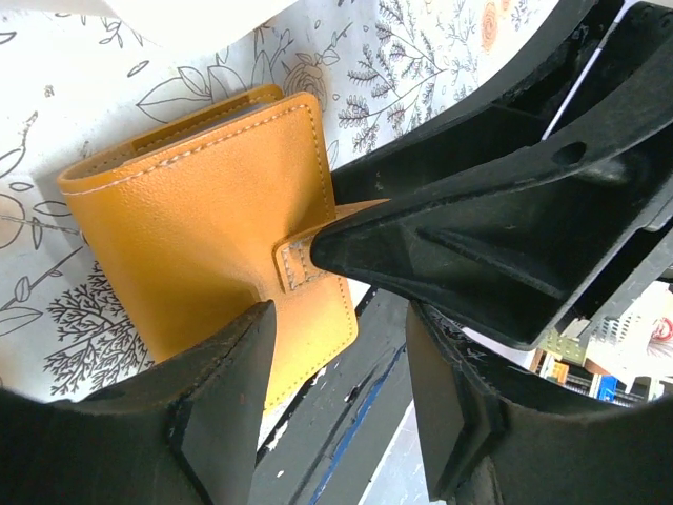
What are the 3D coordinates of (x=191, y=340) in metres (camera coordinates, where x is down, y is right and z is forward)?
(0.026, -0.043, 0.134)

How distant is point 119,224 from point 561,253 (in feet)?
0.41

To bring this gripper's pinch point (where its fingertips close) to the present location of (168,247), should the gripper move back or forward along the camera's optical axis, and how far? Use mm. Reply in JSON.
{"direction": "back", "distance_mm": 29}

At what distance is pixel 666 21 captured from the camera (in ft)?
0.42

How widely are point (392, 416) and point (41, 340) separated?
9.55 inches

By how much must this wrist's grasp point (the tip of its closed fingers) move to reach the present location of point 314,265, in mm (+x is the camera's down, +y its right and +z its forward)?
(-16, -9, 7)

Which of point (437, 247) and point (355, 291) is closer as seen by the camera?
point (437, 247)

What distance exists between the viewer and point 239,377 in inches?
3.79

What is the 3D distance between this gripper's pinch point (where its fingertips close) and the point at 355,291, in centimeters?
9.4

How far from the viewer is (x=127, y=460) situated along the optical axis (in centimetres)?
5.2

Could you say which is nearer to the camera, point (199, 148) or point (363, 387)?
point (199, 148)

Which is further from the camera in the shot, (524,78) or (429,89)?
(429,89)

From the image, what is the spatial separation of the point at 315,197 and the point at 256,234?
0.02m

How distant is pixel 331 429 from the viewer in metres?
0.25

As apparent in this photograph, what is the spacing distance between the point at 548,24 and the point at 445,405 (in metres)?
0.14

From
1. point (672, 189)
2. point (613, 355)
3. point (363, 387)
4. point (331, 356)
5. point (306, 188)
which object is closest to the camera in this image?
point (672, 189)

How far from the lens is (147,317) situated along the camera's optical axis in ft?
0.41

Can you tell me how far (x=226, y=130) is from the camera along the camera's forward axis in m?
0.12

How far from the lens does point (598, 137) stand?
11.1cm

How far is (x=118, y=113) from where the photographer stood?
0.12 metres

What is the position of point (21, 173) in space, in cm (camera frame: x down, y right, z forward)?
(-1.8, -7.2, 10.5)

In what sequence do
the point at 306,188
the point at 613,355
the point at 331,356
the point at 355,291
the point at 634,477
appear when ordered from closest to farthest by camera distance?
the point at 634,477 < the point at 306,188 < the point at 331,356 < the point at 355,291 < the point at 613,355

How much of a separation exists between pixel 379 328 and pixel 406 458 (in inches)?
5.61

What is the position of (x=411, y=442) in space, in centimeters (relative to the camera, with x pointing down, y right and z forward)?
(14.9, 5.9, 35.0)

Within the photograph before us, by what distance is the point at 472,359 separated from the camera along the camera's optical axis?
92mm

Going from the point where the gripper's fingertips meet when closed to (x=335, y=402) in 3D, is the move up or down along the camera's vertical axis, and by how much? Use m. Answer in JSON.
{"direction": "down", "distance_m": 0.061}

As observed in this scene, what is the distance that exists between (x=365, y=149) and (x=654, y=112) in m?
0.14
